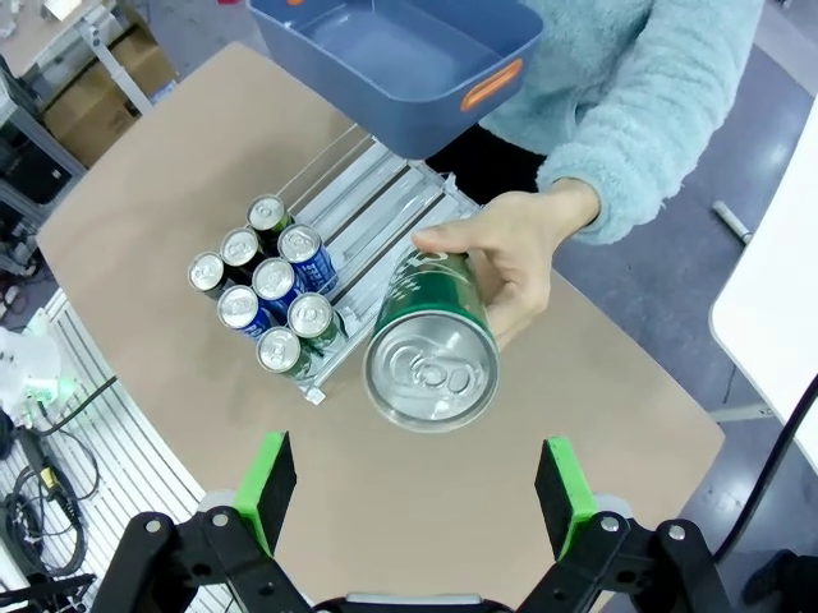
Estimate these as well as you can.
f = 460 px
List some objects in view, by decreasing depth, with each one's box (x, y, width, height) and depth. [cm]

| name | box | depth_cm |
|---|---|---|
| cardboard box | [43, 24, 133, 142] | 145.0 |
| white table | [0, 290, 239, 323] | 74.0 |
| white metal rack | [291, 137, 186, 267] | 68.9 |
| white table | [711, 103, 107, 367] | 63.8 |
| black soda can | [220, 227, 46, 58] | 55.5 |
| black soda can | [188, 252, 46, 48] | 54.9 |
| blue soda can | [277, 225, 60, 69] | 53.7 |
| blue soda can | [252, 258, 53, 68] | 52.5 |
| blue soda can | [217, 285, 57, 55] | 51.8 |
| blue plastic bin | [248, 0, 295, 160] | 46.4 |

